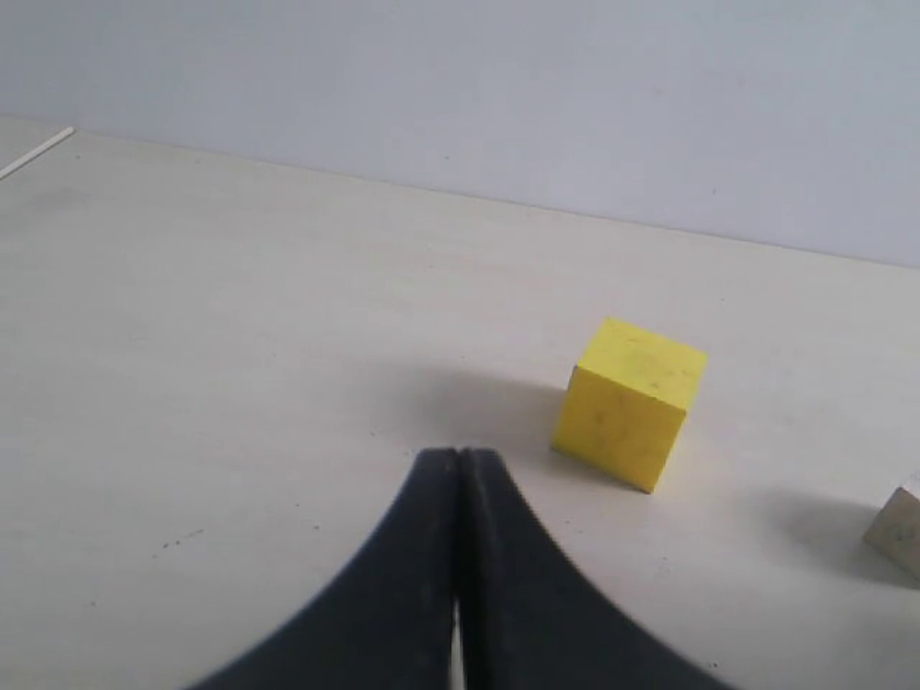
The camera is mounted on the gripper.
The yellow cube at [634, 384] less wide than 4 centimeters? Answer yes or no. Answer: No
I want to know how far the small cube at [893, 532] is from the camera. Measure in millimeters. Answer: 369 millimeters
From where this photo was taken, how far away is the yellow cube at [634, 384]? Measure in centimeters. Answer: 36.1 centimeters
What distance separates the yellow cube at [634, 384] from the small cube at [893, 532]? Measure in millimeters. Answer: 155 millimeters
